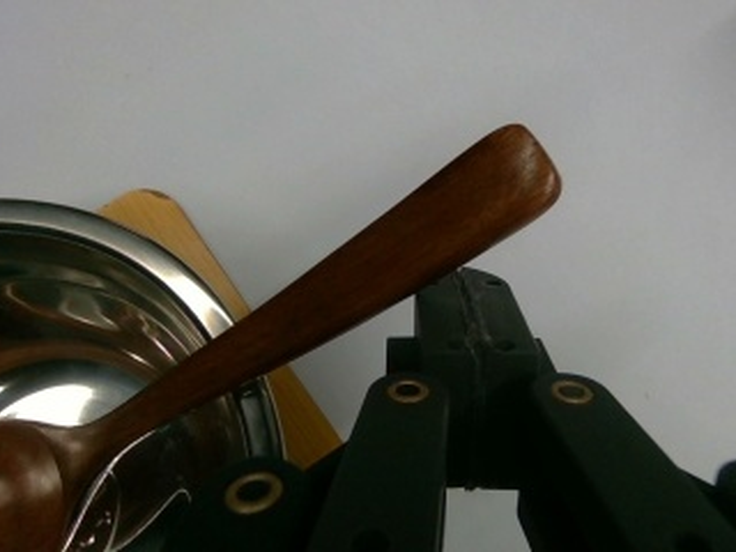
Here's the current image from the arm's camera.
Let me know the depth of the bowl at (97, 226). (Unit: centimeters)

11.7 centimetres

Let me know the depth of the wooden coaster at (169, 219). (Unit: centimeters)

16.8 centimetres

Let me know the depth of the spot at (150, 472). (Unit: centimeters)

12.9 centimetres

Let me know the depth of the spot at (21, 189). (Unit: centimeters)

17.8 centimetres

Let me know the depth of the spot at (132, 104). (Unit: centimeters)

18.7 centimetres

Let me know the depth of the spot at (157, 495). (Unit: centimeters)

12.7 centimetres

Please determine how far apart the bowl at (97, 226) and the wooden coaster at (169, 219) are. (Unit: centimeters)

5.2 centimetres

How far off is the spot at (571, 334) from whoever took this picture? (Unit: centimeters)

15.6 centimetres

